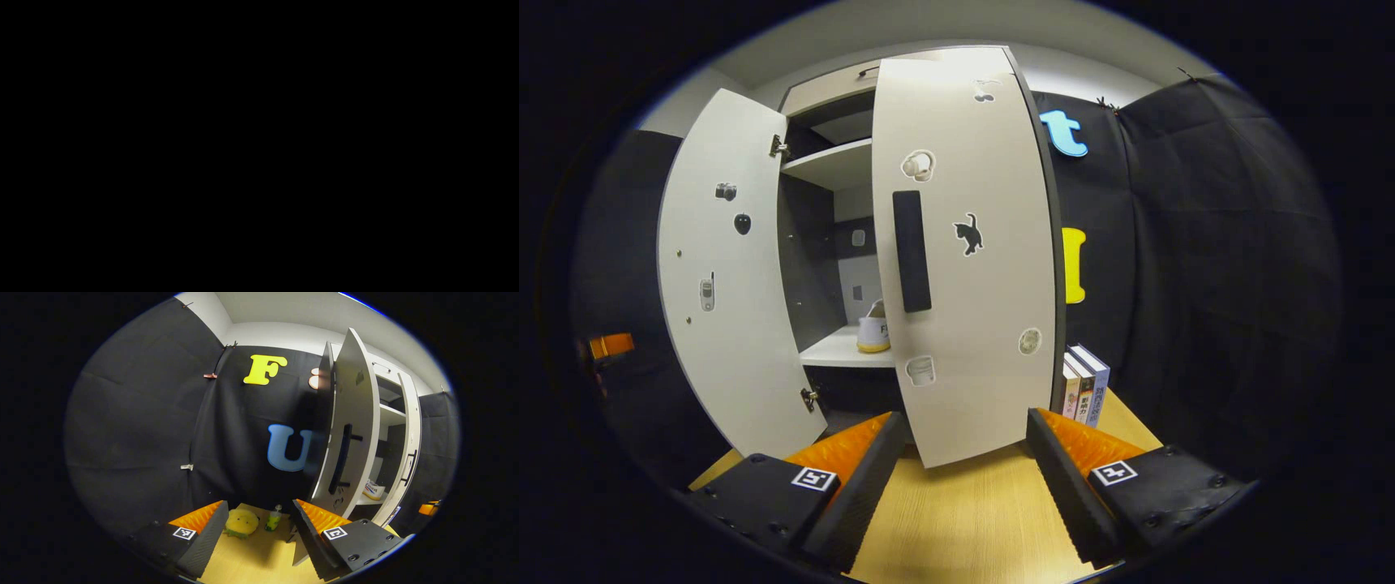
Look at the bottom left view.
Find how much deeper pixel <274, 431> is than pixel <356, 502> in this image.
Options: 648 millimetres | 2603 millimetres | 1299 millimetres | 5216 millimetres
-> 648 millimetres
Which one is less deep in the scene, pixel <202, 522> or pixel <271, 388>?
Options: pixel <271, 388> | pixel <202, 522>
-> pixel <202, 522>
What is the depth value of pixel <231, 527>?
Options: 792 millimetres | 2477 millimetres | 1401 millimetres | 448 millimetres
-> 448 millimetres
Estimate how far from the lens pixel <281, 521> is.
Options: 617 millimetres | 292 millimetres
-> 617 millimetres
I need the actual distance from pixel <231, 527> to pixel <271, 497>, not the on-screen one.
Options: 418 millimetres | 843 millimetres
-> 418 millimetres
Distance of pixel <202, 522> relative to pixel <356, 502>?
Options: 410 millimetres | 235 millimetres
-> 235 millimetres
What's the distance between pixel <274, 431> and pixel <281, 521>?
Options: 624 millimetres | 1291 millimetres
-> 624 millimetres
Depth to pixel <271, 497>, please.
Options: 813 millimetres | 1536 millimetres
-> 813 millimetres
